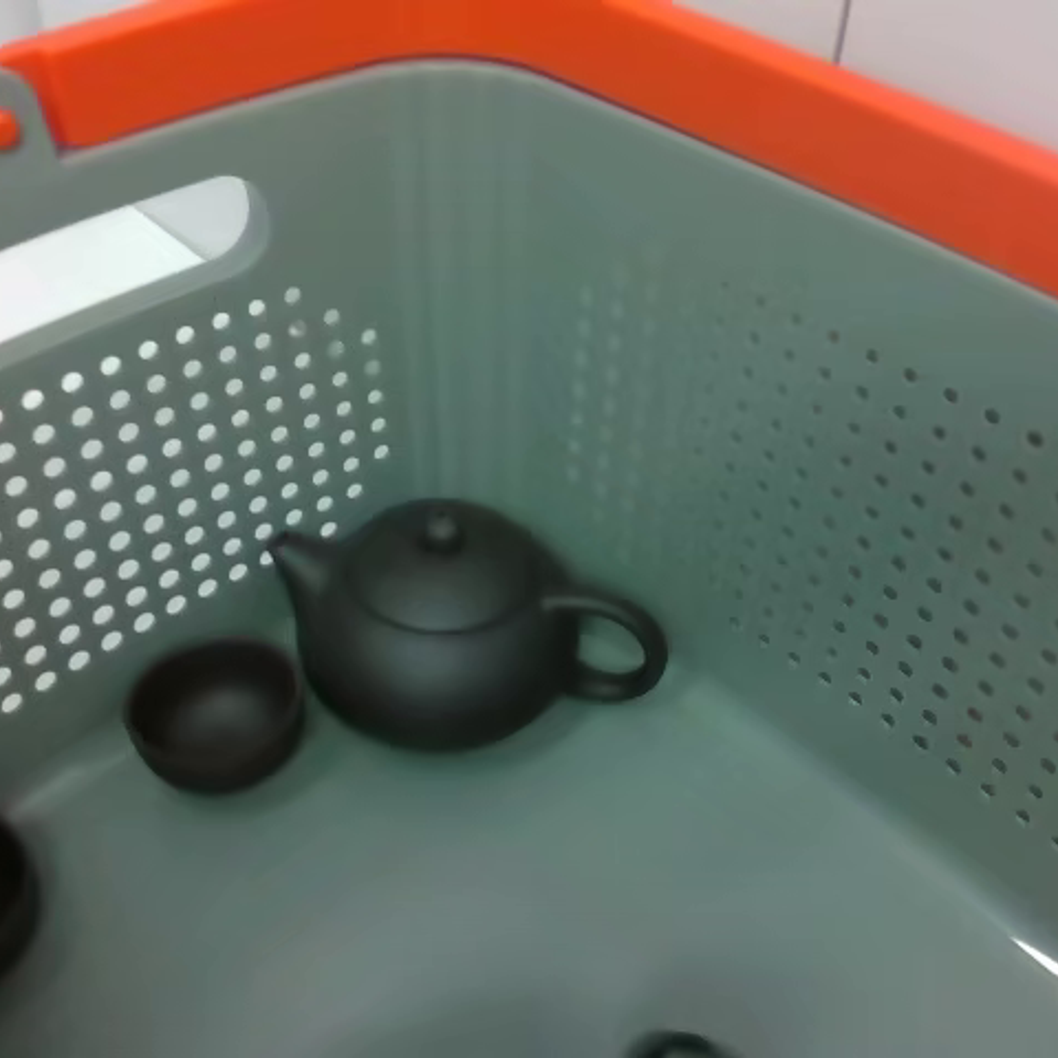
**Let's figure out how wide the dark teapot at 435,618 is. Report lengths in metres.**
0.087 metres

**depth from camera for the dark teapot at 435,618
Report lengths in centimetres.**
38.3 centimetres, roughly.

